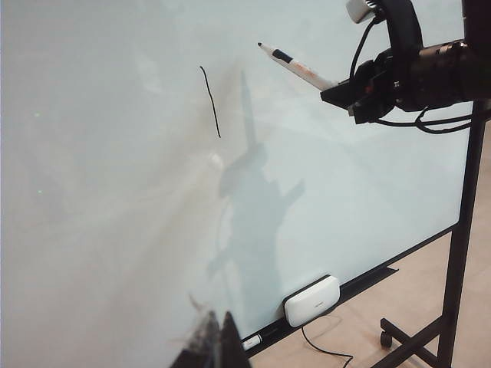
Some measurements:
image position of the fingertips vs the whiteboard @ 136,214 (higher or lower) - lower
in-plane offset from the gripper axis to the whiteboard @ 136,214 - left 16 centimetres, down 20 centimetres
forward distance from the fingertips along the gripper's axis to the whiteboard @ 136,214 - 35 centimetres
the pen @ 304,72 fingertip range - 39 centimetres
